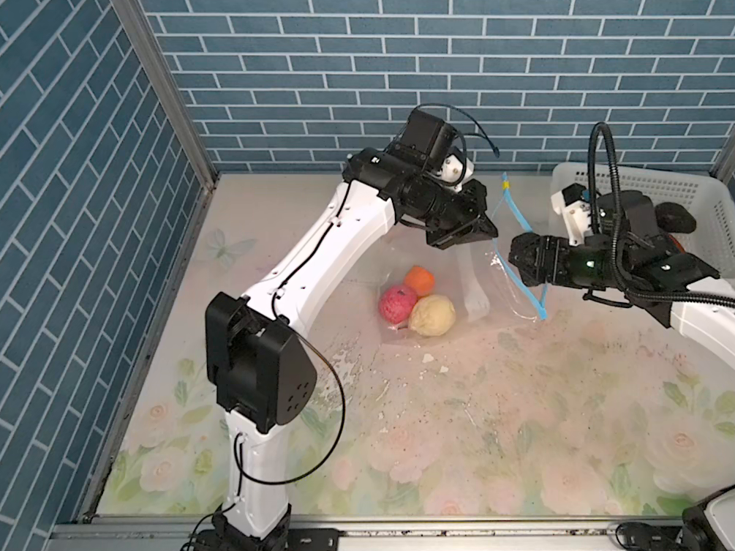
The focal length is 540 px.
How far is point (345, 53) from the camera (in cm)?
102.9
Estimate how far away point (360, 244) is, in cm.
57.5
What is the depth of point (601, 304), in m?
0.695
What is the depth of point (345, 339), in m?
0.973
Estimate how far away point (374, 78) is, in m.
1.070
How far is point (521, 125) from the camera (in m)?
1.166
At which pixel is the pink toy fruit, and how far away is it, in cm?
(396, 304), 94.6 cm
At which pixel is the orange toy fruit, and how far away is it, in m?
(423, 282), 0.985 m
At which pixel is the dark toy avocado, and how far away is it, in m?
(671, 216), 1.092 m
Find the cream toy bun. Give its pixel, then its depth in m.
(431, 315), 0.941 m
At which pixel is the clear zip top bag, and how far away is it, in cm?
(428, 293), 96.1 cm
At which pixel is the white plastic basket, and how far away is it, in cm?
(720, 245), 103.5 cm
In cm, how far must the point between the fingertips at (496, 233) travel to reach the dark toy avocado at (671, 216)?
47.3
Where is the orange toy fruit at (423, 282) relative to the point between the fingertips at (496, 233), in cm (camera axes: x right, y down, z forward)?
-11.9, 9.3, 17.1
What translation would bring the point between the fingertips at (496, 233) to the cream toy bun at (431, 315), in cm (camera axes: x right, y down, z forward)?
-10.3, 14.6, 12.7
